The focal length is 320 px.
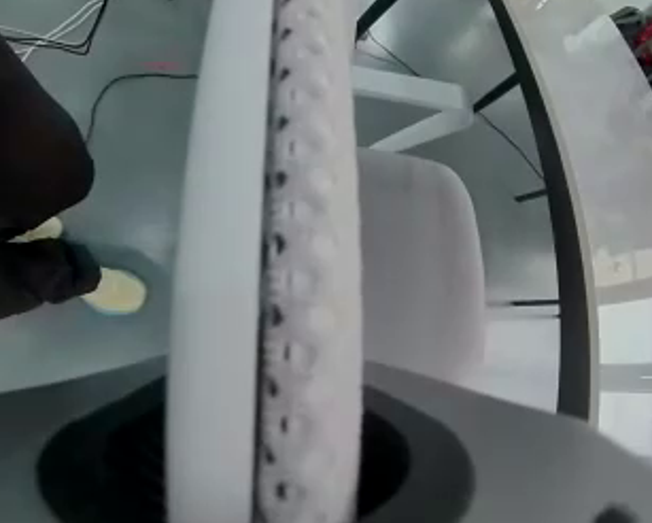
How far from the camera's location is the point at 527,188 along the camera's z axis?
1.371 m

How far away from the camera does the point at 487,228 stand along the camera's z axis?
122.8 cm

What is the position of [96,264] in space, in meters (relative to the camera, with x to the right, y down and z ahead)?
(-0.537, 0.028, 0.644)

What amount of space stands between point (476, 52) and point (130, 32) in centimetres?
175.5

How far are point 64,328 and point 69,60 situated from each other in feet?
2.686

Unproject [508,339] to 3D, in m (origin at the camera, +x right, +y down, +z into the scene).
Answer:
(0.692, 0.307, 1.188)

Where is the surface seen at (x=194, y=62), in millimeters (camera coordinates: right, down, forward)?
(-409, -630, 832)

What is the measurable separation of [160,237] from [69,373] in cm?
41.4

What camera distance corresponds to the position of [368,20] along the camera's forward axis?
0.752m

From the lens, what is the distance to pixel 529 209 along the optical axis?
4.438 ft

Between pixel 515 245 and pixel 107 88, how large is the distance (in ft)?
5.247

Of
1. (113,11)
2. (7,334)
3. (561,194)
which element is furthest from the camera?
(113,11)

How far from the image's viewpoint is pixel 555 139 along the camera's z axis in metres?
0.286

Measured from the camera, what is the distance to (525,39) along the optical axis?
0.303 meters

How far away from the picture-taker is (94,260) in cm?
65.7

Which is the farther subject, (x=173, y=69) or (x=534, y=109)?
(x=173, y=69)

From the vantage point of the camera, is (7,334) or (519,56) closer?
(519,56)

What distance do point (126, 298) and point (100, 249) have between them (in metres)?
0.156

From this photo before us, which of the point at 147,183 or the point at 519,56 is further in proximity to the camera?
the point at 147,183

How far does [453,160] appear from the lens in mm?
1216

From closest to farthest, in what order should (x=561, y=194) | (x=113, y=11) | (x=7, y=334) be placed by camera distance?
(x=561, y=194) → (x=7, y=334) → (x=113, y=11)

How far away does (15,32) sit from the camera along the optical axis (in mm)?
581

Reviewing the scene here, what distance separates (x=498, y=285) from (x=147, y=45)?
4.982ft
